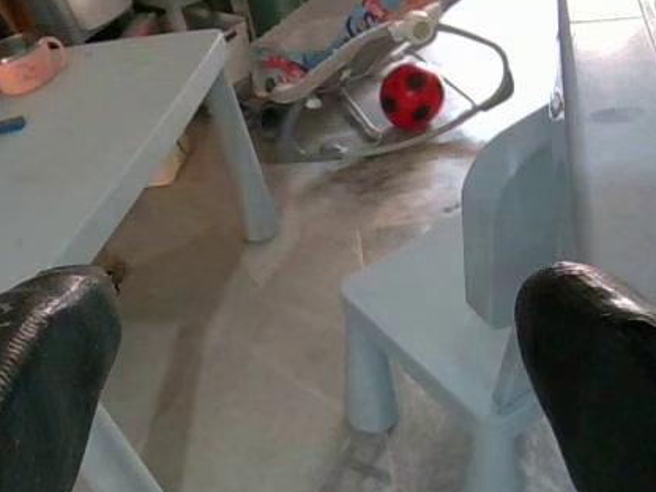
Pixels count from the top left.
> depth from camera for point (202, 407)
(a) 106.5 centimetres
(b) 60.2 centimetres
a
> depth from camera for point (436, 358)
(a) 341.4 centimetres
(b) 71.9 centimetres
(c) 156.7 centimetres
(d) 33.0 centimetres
b
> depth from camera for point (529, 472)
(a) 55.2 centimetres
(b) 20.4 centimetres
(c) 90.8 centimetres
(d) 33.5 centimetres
c
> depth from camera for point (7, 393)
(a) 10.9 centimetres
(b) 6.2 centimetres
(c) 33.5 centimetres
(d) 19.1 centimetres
b
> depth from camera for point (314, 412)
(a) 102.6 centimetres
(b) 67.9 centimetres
a
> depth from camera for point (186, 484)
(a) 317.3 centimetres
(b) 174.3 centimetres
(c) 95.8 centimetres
c
